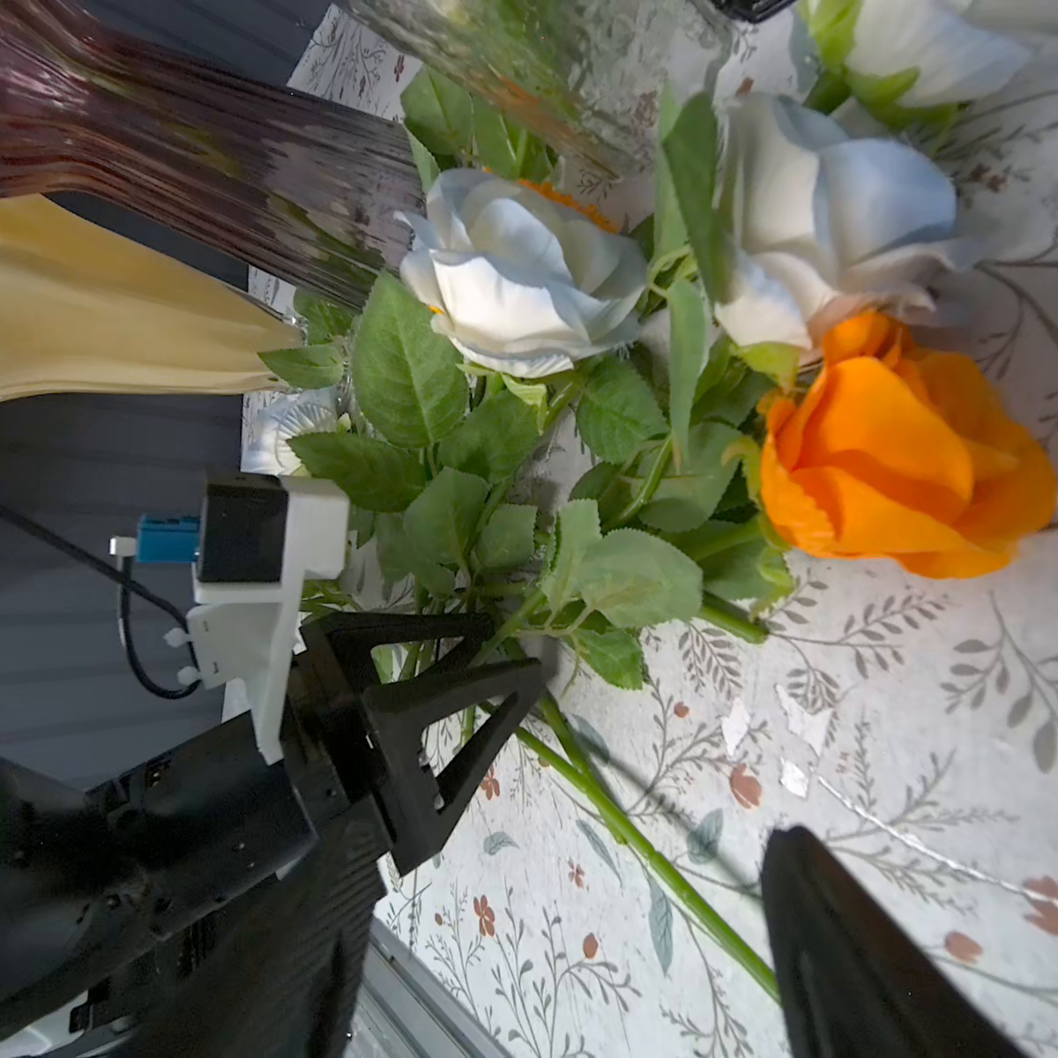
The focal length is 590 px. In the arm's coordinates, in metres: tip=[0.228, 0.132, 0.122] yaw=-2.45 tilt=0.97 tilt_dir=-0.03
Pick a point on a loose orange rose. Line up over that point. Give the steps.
Loose orange rose: pixel (906, 458)
Spot straight below the gripper: (871, 740)
Error right in the picture ≈ 0.031 m
Error up in the picture ≈ 0.065 m
Picture right, in the arm's axes = (cos(yaw), sin(yaw)) = (cos(-2.45), sin(-2.45)) = (-0.770, -0.638)
Picture up, in the arm's axes = (-sin(yaw), cos(yaw)) = (0.638, -0.770)
Move = error right * picture right + error up * picture up = 0.031 * (-0.770, -0.638) + 0.065 * (0.638, -0.770) = (0.018, -0.070) m
New position = tip + move = (0.228, 0.132) + (0.018, -0.070) = (0.246, 0.062) m
Distance to move = sqrt(0.018^2 + (-0.070)^2) = 0.072 m
Lined up before the move (within 0.02 m)? 0.072 >= 0.02, so no
